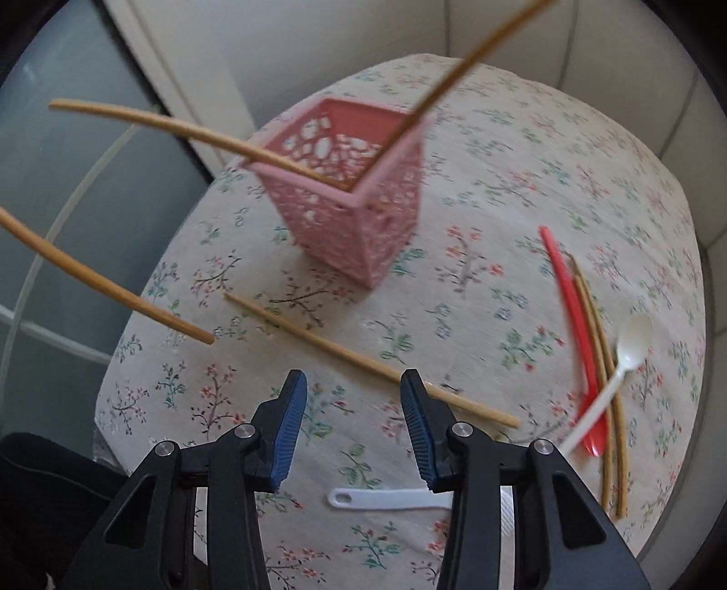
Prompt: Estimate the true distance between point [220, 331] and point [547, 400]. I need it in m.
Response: 0.25 metres

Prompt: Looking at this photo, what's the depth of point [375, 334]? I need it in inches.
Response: 7 inches

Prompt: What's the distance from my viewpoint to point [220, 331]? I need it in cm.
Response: 20 centimetres

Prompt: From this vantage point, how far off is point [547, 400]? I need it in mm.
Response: 151 millimetres

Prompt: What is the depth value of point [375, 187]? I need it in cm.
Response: 11 centimetres

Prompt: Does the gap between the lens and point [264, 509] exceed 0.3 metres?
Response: No

